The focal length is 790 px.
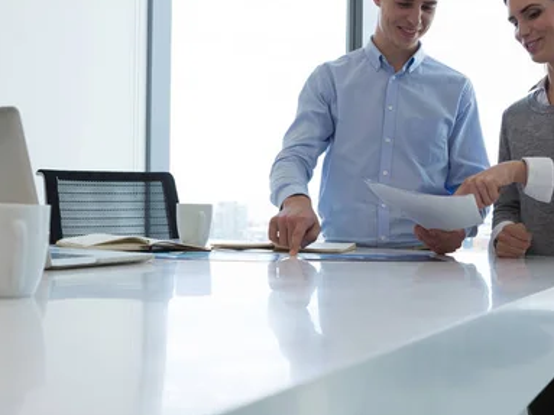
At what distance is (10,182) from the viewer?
1.09 meters

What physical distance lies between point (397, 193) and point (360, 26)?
2678mm

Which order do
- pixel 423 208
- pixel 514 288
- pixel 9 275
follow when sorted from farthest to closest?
1. pixel 423 208
2. pixel 514 288
3. pixel 9 275

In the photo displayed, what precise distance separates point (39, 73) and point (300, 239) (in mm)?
2727

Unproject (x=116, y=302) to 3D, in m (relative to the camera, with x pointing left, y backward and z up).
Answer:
(0.15, -0.72, -0.09)

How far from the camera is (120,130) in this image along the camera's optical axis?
440 cm

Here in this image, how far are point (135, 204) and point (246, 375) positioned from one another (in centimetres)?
228

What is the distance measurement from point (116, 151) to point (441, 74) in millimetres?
2610

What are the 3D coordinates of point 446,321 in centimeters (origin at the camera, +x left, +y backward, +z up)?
(-13, -61, -9)

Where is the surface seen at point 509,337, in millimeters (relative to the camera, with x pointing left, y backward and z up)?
(-219, -748, -123)

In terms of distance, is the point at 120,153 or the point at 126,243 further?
the point at 120,153

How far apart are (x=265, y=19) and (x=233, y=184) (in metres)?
0.91

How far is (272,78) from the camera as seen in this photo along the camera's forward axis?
13.9 feet

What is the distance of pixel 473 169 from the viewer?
2.09 m

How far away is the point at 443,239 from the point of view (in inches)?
66.5

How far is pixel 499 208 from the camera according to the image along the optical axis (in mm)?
1994

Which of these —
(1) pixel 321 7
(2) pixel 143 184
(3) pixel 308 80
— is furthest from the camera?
(1) pixel 321 7

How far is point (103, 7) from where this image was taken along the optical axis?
14.0 ft

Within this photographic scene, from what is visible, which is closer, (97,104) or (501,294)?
(501,294)

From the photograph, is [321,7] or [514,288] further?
[321,7]

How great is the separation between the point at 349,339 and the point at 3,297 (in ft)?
1.33

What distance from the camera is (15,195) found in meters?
1.09

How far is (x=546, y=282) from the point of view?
1.02 metres
